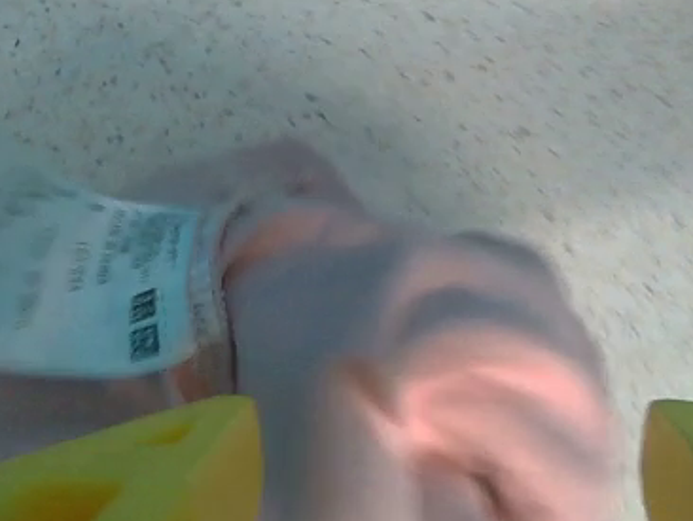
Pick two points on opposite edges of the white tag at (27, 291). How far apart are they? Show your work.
Physical size ≈ 7.1 cm
Opposite edges: (2, 371), (64, 180)
Size in the image = √((64 − 2)² + (371 − 180)²) = 201 px
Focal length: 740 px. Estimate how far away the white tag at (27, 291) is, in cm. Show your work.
Distance = focal length × physical size ÷ size in the image = 740 × 7.1 ÷ 201 = 26.1 cm
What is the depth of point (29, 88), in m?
0.284
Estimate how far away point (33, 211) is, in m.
0.271
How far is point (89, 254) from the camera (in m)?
0.270
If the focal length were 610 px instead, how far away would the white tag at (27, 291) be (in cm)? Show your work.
Distance = focal length × physical size ÷ size in the image = 610 × 7.1 ÷ 201 = 21.5 cm
